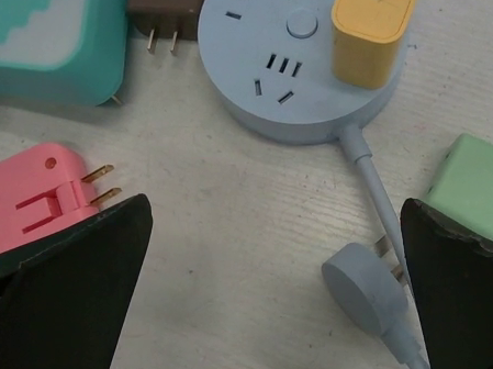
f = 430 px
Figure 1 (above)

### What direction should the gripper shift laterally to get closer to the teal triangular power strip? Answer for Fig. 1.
Left.

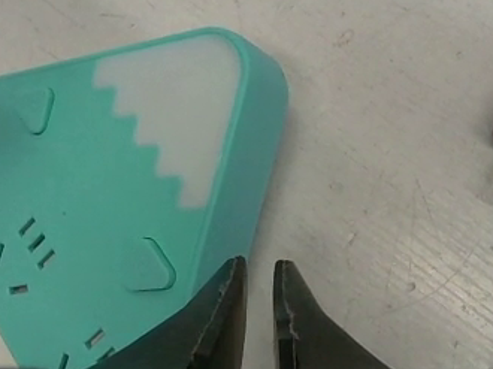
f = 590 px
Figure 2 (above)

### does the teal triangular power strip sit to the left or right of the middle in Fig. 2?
Left.

